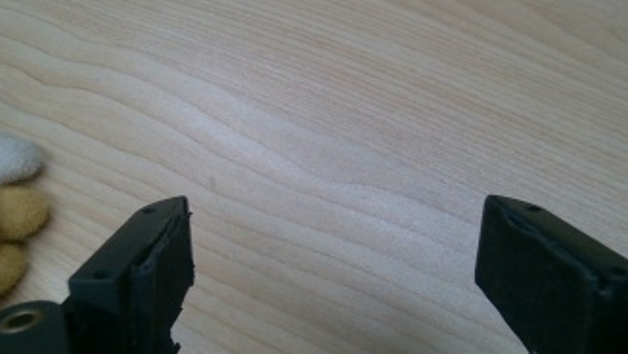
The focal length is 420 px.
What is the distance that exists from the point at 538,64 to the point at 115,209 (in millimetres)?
175

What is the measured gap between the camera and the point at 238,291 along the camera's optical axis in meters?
0.14

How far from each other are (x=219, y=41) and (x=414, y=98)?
0.09 metres

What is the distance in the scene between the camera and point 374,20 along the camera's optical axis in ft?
0.61

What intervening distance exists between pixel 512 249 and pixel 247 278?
0.08 m

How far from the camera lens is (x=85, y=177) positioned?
15.7 cm

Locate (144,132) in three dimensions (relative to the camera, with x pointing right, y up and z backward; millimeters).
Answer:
(-68, 18, -165)

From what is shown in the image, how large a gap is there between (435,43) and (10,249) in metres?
0.18

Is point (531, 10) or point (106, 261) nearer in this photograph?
point (106, 261)

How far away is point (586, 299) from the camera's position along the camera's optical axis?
0.214 feet

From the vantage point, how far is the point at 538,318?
3.02 inches

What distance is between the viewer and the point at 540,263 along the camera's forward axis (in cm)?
7.6

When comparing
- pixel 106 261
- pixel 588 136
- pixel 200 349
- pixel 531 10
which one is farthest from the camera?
pixel 531 10

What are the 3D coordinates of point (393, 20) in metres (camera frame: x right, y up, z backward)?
(0.035, 0.069, -0.186)

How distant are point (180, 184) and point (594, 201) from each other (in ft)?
0.48

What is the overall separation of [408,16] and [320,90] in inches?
2.17

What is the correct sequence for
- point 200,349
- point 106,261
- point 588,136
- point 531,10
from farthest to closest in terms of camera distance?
point 531,10 → point 588,136 → point 200,349 → point 106,261

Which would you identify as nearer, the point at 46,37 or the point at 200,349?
the point at 200,349

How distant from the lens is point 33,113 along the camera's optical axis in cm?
17.2

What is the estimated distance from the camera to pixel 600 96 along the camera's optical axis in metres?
0.16

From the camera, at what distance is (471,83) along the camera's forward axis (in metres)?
0.17

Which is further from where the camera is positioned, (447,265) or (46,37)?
(46,37)

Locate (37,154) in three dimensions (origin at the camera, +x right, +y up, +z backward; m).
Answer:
(-0.109, 0.009, -0.159)
